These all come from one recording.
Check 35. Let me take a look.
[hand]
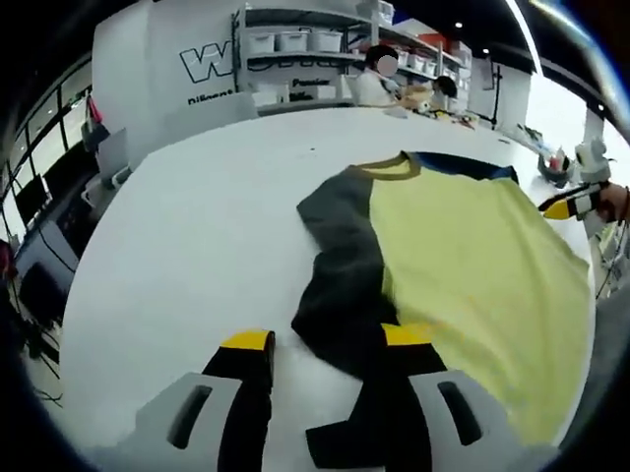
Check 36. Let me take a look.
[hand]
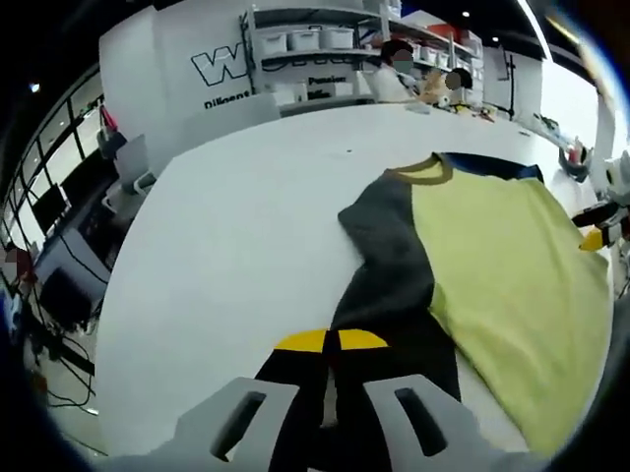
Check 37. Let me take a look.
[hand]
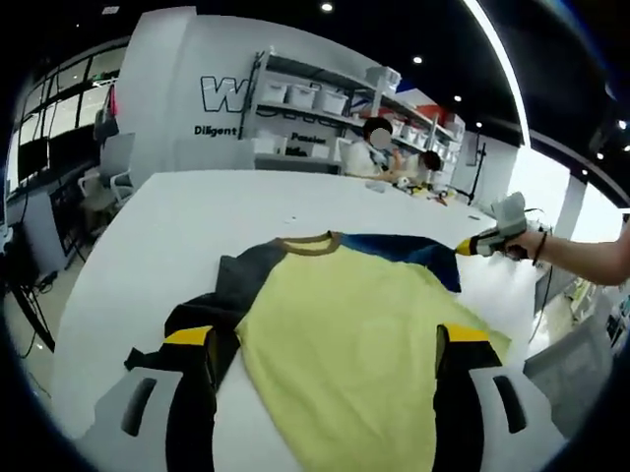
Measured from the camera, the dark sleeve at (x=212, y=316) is 184 millimetres away.
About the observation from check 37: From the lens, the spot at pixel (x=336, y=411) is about 141 millimetres away.
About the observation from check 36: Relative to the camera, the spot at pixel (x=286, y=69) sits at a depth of 1898 millimetres.
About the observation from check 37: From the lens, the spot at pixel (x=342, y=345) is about 213 millimetres away.
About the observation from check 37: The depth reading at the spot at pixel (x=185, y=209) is 451 millimetres.
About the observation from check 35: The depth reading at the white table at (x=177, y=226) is 218 millimetres.
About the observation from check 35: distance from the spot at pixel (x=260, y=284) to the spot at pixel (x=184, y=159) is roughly 467 millimetres
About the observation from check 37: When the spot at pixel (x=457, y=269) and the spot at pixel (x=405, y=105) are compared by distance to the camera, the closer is the spot at pixel (x=457, y=269).
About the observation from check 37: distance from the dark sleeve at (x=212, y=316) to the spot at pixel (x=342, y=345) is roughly 146 millimetres
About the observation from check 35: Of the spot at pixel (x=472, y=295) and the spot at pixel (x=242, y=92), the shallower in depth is the spot at pixel (x=472, y=295).
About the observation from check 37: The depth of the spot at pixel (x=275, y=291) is 273 millimetres.
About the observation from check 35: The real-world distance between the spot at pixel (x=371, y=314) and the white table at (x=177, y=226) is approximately 239 millimetres.
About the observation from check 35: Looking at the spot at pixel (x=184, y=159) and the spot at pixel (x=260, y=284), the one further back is the spot at pixel (x=184, y=159).
